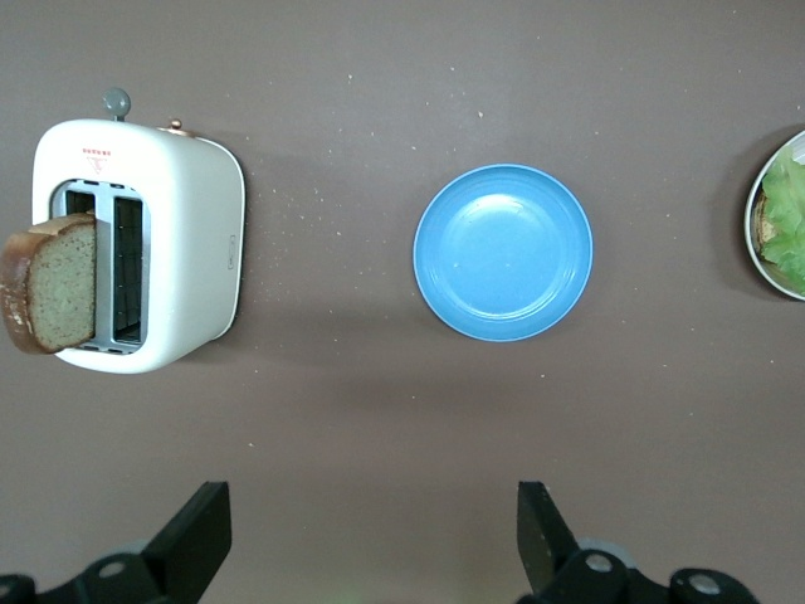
If the slice seen at (x=45, y=261) slid a bit rightward in the camera's view, would the room between it and the gripper become smaller or larger?
smaller
Using clock directions with 12 straight ahead, is the toaster seen at (x=164, y=189) nearer 9 o'clock or 3 o'clock for someone behind the camera facing the same way?
9 o'clock
